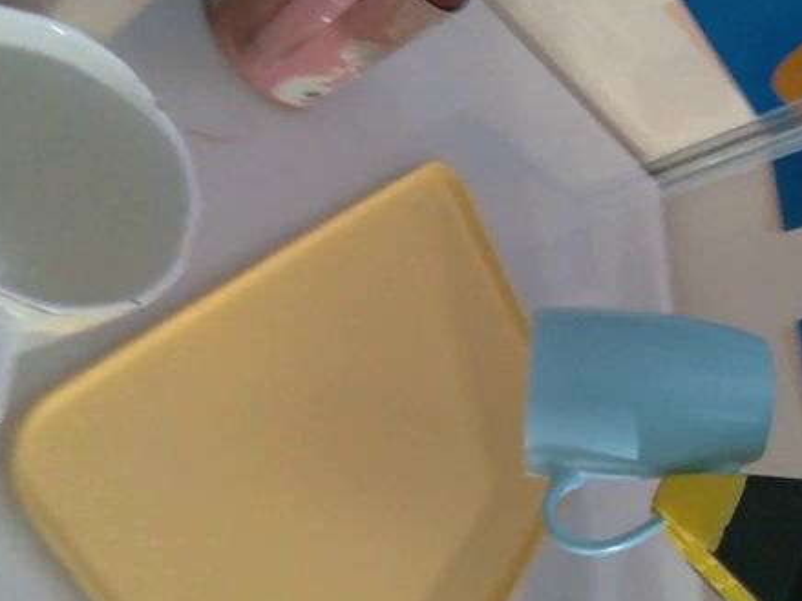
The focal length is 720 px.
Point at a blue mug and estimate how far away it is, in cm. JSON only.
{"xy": [634, 393], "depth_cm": 30.8}
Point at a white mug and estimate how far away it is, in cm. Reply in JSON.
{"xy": [21, 190], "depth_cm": 24.2}
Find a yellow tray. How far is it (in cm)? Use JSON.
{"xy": [285, 475], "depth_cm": 36.8}
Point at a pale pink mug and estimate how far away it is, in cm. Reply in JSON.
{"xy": [302, 28], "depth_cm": 35.5}
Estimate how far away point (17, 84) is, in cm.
20.1
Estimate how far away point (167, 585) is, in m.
0.307
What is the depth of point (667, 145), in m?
0.910
